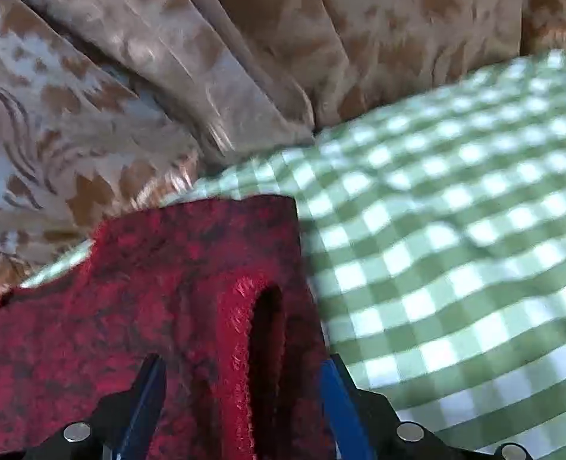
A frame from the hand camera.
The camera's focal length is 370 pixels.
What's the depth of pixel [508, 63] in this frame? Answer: About 11.3 inches.
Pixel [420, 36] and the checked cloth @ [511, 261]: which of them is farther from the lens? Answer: Probably pixel [420, 36].
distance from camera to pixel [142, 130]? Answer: I'd estimate 11.5 inches.
